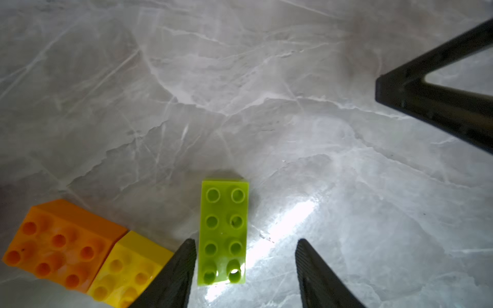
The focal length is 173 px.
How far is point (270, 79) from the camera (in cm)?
14.2
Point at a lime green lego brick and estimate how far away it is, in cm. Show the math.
Location: (223, 231)
Edges: (199, 232), (247, 233)
Span in pixels = sqrt((247 - 199)^2 + (233 - 232)^2) = 48 px
Actual span: about 3.1 cm
Depth = focal length * actual span / span in pixels = 173 * 3.1 / 48 = 11.2 cm
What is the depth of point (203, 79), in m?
0.134
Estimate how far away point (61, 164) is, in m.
0.118
